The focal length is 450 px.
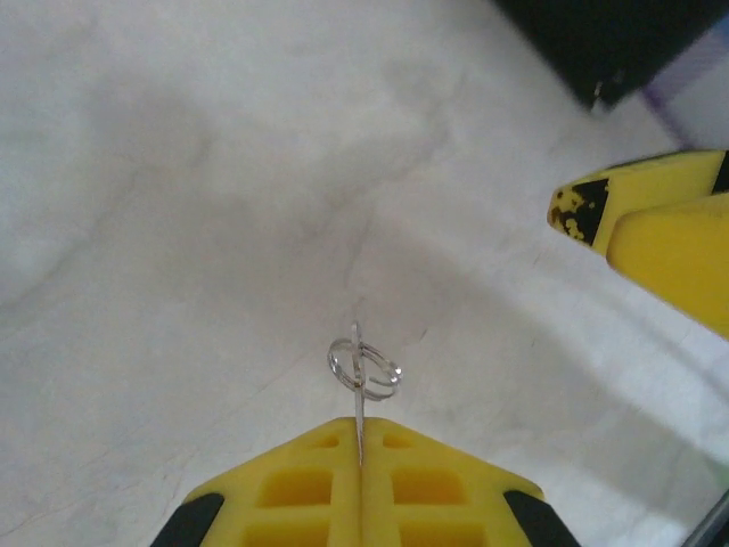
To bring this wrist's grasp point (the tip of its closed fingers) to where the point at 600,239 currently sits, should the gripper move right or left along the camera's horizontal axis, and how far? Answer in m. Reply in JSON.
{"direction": "right", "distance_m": 0.094}

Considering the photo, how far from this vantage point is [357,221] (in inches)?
14.29

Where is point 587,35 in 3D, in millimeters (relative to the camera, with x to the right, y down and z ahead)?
(243, -253, 469)

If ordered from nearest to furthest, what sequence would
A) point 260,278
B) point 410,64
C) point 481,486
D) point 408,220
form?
point 481,486
point 260,278
point 408,220
point 410,64

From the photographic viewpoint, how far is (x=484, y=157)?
435 mm

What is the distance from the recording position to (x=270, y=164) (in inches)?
14.11

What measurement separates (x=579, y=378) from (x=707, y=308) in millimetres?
304

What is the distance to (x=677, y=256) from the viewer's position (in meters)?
0.103

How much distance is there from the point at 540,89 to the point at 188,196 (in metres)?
0.406

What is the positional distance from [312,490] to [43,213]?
12.06 inches

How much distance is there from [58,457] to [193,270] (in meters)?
0.132

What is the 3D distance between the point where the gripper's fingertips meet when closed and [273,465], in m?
0.027

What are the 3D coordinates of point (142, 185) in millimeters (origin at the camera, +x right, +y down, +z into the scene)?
(-155, -65, 320)

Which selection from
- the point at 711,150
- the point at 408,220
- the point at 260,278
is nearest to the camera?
the point at 711,150

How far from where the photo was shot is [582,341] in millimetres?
388

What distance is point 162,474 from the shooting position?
0.258 metres

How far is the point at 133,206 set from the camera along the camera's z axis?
0.312m

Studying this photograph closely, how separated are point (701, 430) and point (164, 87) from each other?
0.542 metres

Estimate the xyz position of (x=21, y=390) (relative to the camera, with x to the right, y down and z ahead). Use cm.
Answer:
(-19.2, 6.6, 25.2)

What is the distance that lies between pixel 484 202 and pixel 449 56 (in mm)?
180

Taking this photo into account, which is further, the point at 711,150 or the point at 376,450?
the point at 711,150

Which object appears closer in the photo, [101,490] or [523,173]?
[101,490]

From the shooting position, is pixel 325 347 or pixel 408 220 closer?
pixel 325 347

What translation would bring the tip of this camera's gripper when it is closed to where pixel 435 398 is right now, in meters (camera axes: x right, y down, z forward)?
(0.056, 0.055, 0.234)

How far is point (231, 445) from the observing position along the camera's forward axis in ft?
0.901

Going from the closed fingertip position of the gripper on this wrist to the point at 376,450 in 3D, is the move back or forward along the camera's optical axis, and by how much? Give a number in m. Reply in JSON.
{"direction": "back", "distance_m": 0.018}

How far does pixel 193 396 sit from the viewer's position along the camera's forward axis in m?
0.278
